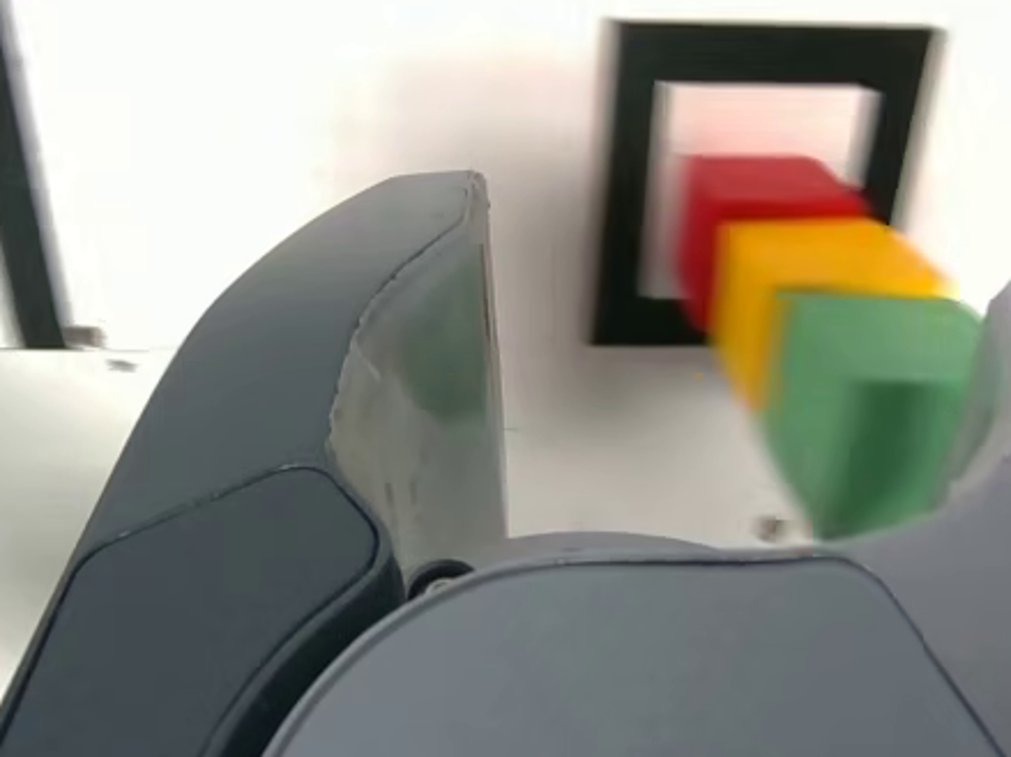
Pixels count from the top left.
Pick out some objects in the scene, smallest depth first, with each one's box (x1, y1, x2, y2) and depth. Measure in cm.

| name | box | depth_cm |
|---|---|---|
| yellow block | [709, 219, 947, 410] | 22.0 |
| red block | [677, 156, 868, 331] | 24.6 |

